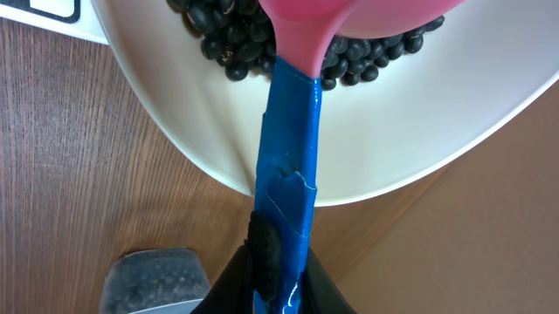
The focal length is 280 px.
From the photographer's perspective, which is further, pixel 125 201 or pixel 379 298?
pixel 379 298

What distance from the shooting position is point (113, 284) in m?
0.232

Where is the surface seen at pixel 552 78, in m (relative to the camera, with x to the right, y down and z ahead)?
(0.112, -0.032, 0.114)

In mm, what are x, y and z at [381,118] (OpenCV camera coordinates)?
(53, -19, 142)

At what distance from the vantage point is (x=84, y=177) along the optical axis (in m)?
0.185

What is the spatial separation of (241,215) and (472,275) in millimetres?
303

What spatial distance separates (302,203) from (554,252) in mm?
370

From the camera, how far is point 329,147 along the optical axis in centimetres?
13.5

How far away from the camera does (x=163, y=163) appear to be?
20.1cm

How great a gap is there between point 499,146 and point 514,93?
272 mm

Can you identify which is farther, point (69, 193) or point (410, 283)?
point (410, 283)

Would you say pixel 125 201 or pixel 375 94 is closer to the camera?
pixel 375 94

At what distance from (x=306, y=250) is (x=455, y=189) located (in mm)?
381

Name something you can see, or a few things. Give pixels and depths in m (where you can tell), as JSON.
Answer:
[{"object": "pink scoop", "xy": [350, 17]}, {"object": "white bowl", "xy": [394, 131], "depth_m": 0.137}, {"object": "black beans", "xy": [226, 44]}]

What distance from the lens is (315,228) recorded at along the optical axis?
0.354 m

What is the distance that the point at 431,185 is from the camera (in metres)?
0.397

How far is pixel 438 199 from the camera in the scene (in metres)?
0.393

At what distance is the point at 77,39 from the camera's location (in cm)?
13.4
